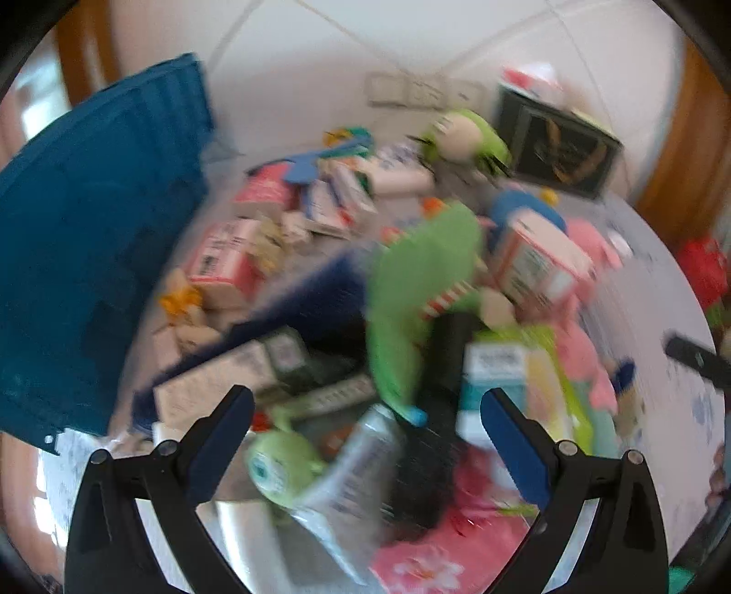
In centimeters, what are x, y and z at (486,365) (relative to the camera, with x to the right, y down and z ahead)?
(7.2, 3.3, 15.4)

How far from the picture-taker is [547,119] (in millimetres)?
346

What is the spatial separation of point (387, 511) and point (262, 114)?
732 mm

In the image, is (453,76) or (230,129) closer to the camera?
(453,76)

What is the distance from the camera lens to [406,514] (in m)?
0.12

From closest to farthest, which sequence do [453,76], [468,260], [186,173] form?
[468,260] < [186,173] < [453,76]

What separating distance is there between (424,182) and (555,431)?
39.7cm

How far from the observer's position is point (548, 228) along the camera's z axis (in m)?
0.23

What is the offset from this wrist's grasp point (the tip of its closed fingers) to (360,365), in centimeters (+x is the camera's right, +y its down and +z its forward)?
(-0.4, 1.9, 13.5)

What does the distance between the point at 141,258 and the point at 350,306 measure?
0.28 metres

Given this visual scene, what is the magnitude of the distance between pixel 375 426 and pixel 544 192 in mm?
468

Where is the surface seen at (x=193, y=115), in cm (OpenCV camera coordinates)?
(-28.2, -31.9, 31.4)

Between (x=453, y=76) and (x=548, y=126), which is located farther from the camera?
(x=453, y=76)

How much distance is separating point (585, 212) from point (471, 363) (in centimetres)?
53.8

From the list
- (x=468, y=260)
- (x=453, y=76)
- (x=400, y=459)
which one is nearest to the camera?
(x=400, y=459)

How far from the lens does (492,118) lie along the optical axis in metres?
0.48

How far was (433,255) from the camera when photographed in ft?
0.66

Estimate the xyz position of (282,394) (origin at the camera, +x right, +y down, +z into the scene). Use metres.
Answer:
(-0.068, 0.069, 0.216)

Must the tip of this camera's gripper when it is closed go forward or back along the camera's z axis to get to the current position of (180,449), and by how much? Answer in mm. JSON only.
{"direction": "back", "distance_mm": 69}

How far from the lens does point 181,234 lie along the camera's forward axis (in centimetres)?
40.4

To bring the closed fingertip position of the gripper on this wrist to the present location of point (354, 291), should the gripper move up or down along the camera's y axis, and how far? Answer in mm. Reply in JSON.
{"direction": "up", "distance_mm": 51}

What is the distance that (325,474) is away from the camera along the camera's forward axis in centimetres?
15.4

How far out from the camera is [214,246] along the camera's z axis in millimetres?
308

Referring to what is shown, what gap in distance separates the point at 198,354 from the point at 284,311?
10.8cm

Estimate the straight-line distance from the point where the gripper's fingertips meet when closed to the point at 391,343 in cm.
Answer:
4.9

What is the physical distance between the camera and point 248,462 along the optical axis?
19.1 cm

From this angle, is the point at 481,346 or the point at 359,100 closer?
the point at 481,346
